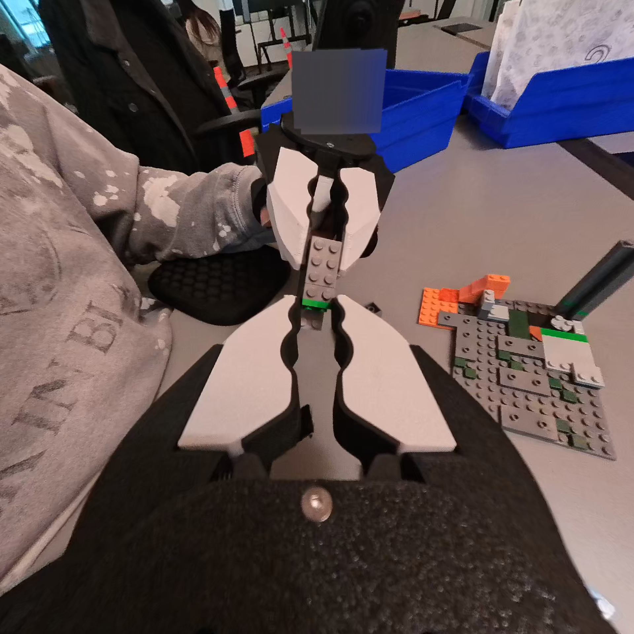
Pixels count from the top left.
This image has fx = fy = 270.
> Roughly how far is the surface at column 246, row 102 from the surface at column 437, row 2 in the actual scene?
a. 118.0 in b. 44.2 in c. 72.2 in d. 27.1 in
a.
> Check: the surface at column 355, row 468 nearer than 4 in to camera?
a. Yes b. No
b.
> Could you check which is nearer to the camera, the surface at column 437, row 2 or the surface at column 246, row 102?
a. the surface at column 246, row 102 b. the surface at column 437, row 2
a.
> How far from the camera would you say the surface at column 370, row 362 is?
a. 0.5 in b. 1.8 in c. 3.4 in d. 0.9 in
c.
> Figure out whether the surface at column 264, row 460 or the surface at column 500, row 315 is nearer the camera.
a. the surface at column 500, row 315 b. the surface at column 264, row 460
b.
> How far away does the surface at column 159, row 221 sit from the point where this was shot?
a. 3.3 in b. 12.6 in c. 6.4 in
b.
